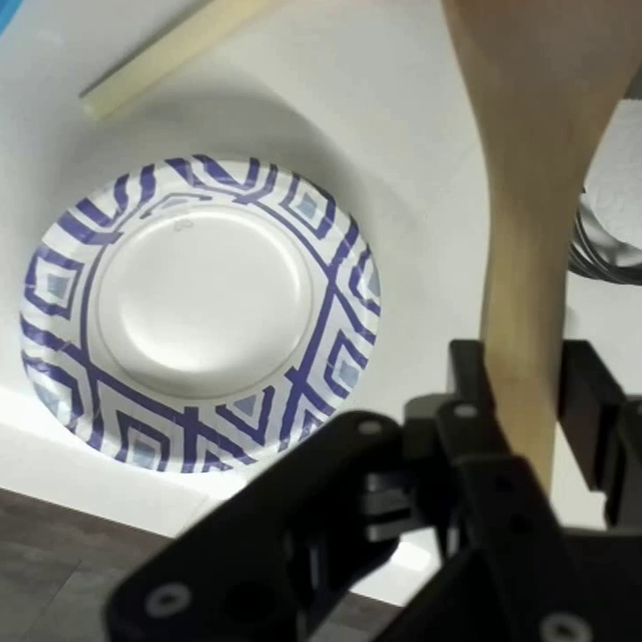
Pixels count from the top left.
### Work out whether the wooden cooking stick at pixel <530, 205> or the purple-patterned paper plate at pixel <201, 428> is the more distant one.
purple-patterned paper plate

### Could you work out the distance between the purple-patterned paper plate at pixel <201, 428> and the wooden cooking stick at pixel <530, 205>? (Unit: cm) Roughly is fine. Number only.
22

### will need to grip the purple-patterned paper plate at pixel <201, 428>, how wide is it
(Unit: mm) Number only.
149

